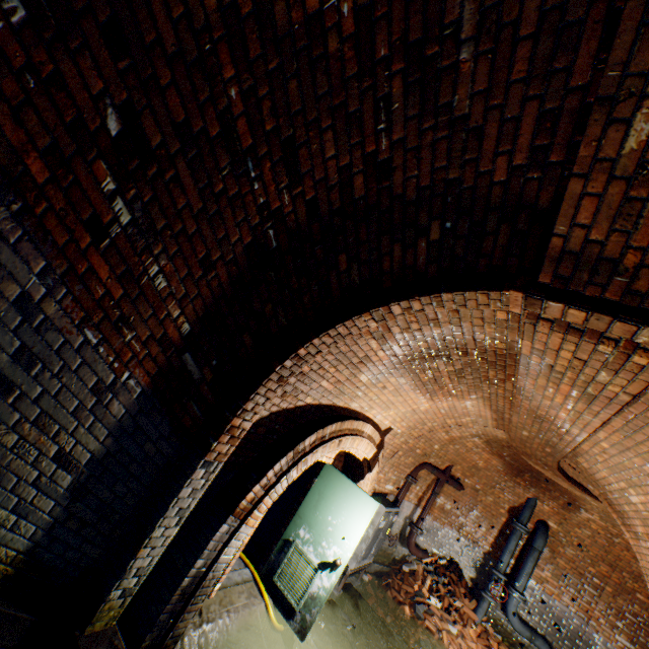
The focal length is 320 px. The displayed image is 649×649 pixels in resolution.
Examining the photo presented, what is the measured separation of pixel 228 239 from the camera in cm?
232

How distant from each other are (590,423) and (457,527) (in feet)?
24.5

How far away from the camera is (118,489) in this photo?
2.56 m

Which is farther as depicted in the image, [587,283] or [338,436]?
[338,436]

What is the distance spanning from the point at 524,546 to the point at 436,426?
546 centimetres

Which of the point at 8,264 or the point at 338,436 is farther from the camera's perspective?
the point at 338,436

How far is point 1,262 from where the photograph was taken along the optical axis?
1616 millimetres

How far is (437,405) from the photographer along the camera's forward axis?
553cm

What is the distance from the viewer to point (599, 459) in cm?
444

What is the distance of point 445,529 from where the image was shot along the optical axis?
29.8ft

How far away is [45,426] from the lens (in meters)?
2.03

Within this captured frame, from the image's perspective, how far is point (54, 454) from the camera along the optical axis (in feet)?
6.97

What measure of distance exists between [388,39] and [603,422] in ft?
12.4

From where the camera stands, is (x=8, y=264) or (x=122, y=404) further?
(x=122, y=404)

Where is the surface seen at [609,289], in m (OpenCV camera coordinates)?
(1.72, -0.21, 1.96)

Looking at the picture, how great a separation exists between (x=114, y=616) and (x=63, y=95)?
375cm

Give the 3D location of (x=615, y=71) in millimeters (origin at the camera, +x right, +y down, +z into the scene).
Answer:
(1330, -1158, 1485)

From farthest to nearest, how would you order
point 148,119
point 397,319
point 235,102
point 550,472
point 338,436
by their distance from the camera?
point 550,472 → point 338,436 → point 397,319 → point 235,102 → point 148,119

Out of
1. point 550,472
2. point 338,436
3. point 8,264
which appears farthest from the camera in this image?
point 550,472

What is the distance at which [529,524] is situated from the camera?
8.87 metres

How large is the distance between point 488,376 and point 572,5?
11.3ft

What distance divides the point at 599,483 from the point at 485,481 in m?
4.22

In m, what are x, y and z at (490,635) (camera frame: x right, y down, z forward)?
(4.14, 7.76, 8.10)
